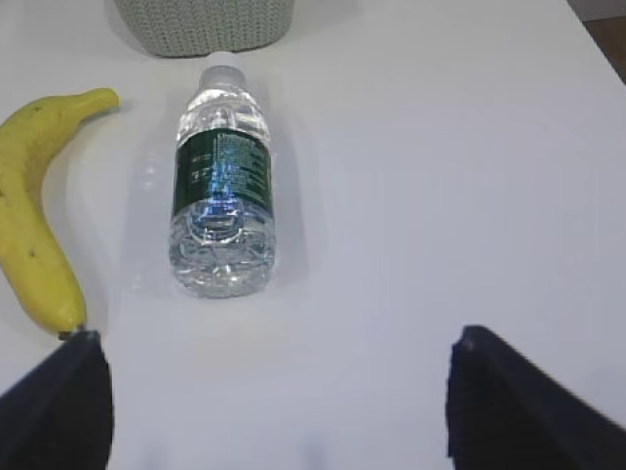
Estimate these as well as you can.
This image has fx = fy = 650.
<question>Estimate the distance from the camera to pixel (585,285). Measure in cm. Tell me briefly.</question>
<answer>Somewhere near 38.5 centimeters.</answer>
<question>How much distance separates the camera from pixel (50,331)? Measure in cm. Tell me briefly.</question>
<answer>Somewhere near 35.8 centimeters.</answer>
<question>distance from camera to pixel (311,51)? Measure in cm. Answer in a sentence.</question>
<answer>It's roughly 51.7 centimeters from the lens.</answer>
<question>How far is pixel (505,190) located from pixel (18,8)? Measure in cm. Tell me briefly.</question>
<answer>~43.9 centimeters</answer>
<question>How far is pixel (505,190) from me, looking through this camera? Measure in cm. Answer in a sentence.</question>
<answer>The camera is 42.8 centimeters from pixel (505,190).</answer>
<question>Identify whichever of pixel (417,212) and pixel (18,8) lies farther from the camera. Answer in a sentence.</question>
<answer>Pixel (18,8) is farther.</answer>
